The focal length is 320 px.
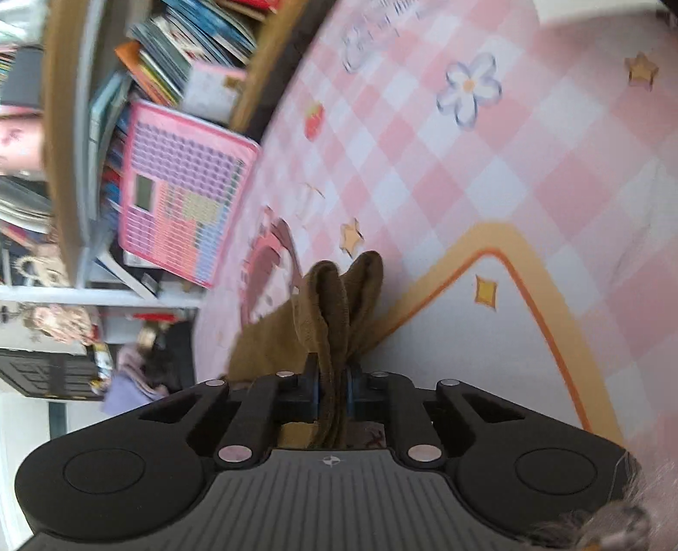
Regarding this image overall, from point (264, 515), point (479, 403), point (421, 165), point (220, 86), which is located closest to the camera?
point (264, 515)

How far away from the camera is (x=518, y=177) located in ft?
0.393

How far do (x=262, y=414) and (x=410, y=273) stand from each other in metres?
0.123

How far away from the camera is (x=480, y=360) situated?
0.132 m

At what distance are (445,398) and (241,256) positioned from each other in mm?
407

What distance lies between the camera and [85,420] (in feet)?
6.139

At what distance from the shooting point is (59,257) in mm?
464

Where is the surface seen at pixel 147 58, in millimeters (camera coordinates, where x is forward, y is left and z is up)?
(311, 262, 304)

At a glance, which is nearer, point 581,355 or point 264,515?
point 264,515

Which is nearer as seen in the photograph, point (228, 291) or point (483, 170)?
point (483, 170)

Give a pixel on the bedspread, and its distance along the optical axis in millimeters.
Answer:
(490, 159), 132 millimeters

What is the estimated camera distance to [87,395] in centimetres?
195.3

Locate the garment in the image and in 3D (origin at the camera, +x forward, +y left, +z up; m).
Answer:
(340,297), at (0.127, 0.000, -0.009)

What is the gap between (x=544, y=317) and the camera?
10.8 centimetres

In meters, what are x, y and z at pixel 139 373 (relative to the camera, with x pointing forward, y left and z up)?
(0.766, 0.572, -0.280)

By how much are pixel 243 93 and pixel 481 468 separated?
46.0 cm

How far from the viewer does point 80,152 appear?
0.406m

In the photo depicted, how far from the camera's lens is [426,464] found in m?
0.052

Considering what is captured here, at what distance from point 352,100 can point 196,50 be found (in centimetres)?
28.1
